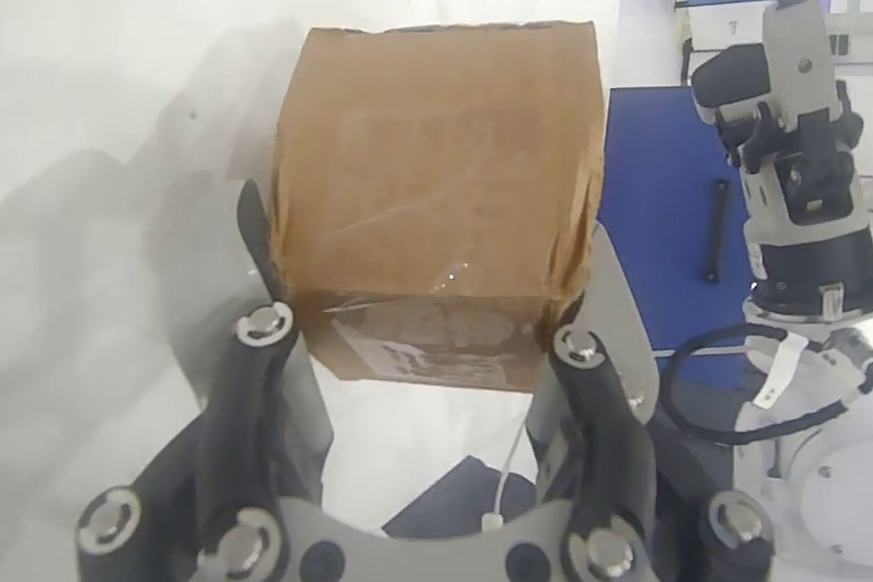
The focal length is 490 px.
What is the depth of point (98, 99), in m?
0.121
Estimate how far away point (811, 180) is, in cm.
21.0
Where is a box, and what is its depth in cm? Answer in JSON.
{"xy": [437, 165], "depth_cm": 11.0}
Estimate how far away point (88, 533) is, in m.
0.065
